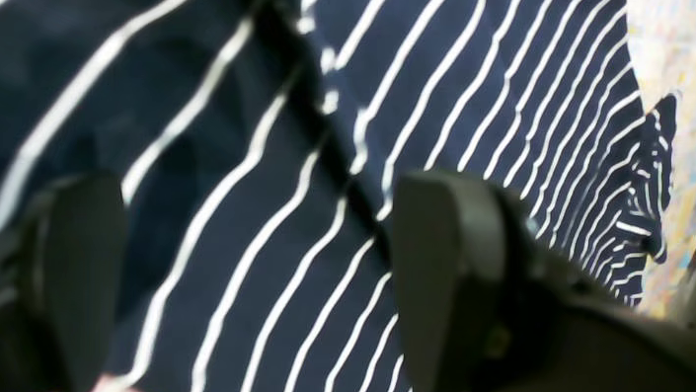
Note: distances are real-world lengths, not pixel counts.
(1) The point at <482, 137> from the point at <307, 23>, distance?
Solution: approximately 0.162 m
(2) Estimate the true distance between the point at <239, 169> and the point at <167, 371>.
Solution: approximately 0.072 m
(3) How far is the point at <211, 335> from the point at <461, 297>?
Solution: approximately 0.124 m
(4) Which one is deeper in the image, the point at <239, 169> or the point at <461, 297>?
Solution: the point at <239, 169>
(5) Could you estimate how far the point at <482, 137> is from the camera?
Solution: approximately 0.320 m
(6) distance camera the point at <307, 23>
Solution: approximately 0.186 m
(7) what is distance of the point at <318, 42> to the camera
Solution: approximately 0.193 m
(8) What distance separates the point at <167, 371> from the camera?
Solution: approximately 0.168 m
